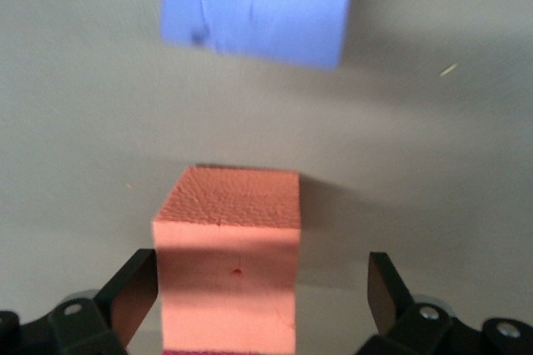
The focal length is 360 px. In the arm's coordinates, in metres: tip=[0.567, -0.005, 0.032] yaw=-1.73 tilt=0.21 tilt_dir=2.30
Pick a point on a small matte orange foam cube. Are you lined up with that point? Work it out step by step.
Small matte orange foam cube: at (228, 223)
Spot straight below the gripper: (263, 272)
Offset right in the image ≈ -0.009 m
Offset up in the image ≈ 0.033 m
Image right, in the arm's axes = (cos(yaw), sin(yaw)) = (cos(-1.73), sin(-1.73)) = (-0.159, -0.987)
Image up, in the arm's axes = (-sin(yaw), cos(yaw)) = (0.987, -0.159)
Move = offset right × image right + offset up × image up = -0.009 × (-0.159, -0.987) + 0.033 × (0.987, -0.159) = (0.034, 0.004) m
New position = tip + move = (0.567, -0.005) + (0.034, 0.004) = (0.601, -0.001) m
Distance to move = √(0.034² + 0.004²) = 0.034 m
Lined up (within 0.02 m)? 0.034 ≥ 0.02, so no
